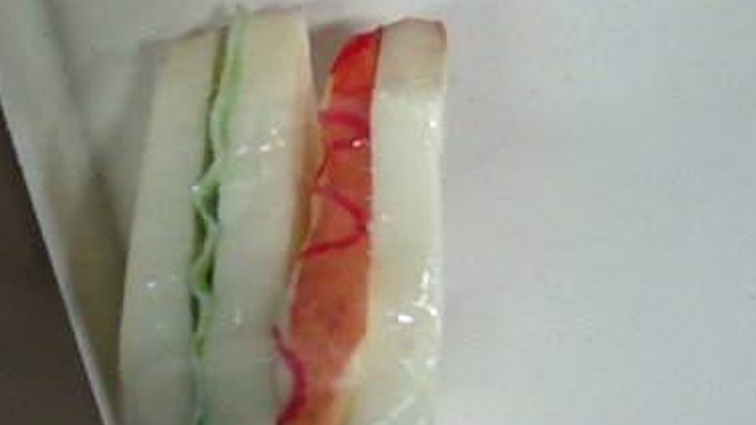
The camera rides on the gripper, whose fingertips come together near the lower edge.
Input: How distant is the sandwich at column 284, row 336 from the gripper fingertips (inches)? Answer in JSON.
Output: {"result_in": 2.6}
